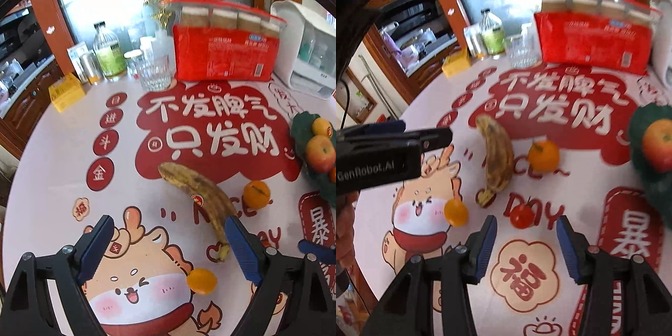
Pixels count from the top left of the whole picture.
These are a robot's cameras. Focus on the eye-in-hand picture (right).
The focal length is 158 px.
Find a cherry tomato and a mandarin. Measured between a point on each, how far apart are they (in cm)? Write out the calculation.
Cherry tomato: at (521, 216), depth ≈ 16.3 cm
Mandarin: at (543, 156), depth ≈ 17.8 cm
Offset across the image ≈ 7.0 cm
Depth offset = 17.8 - 16.3 = 1.5 cm
Distance = √(offset across the image² + depth offset²) = √(7.0² + 1.5²) = 7.2 cm
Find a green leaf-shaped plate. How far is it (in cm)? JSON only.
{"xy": [653, 114], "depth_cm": 18.7}
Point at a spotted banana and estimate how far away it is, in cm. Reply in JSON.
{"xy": [497, 155], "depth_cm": 18.9}
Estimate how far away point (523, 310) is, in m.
0.134
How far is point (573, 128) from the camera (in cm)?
22.6
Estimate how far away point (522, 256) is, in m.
0.163
